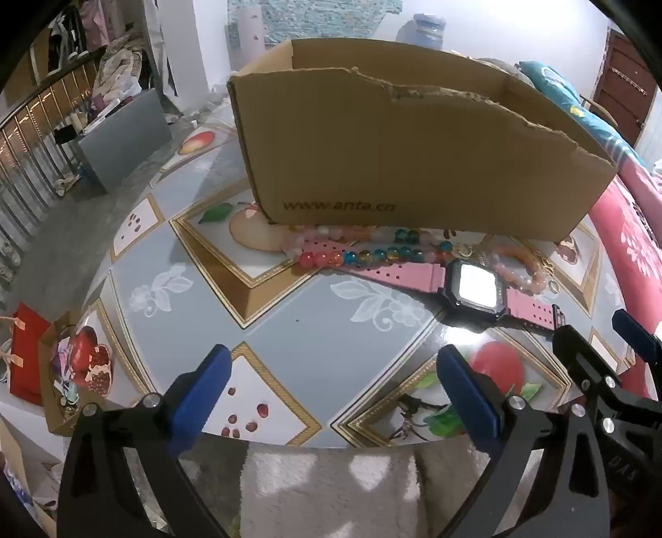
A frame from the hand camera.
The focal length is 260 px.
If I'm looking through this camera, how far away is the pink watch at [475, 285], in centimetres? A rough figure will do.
14 centimetres.
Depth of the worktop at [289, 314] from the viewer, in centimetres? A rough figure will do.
14 centimetres.
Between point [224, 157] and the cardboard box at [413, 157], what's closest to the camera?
The cardboard box at [413, 157].
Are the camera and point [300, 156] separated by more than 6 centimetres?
Yes.
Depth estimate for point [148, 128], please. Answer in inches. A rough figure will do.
37 inches.
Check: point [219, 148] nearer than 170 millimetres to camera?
No.
